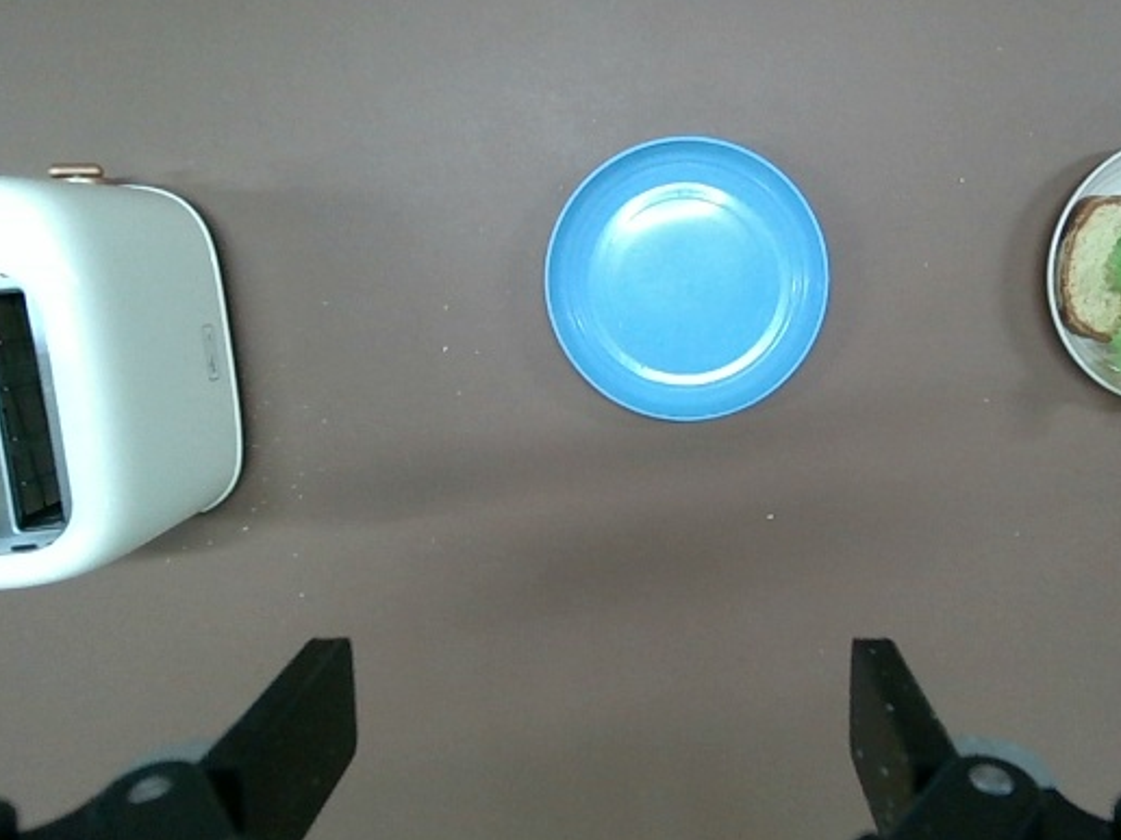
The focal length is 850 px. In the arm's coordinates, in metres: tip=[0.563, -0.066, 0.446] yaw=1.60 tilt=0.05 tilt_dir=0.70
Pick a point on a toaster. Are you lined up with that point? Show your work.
Toaster: at (98, 404)
Going straight down, the gripper lands at: (624, 343)
Error right in the picture ≈ -0.280 m
Error up in the picture ≈ -0.005 m
Picture right, in the arm's axes = (cos(yaw), sin(yaw)) = (cos(1.60), sin(1.60)) = (-0.029, 1.000)
Picture up, in the arm's axes = (-sin(yaw), cos(yaw)) = (-1.000, -0.029)
Move = error right · picture right + error up · picture up = -0.280 · (-0.029, 1.000) + (-0.005) · (-1.000, -0.029) = (0.013, -0.280) m
Target = tip + move = (0.563, -0.066) + (0.013, -0.280) = (0.576, -0.346) m
Distance to move = √(0.013² + (-0.280)²) = 0.280 m
Lined up (within 0.02 m)? 0.280 ≥ 0.02, so no
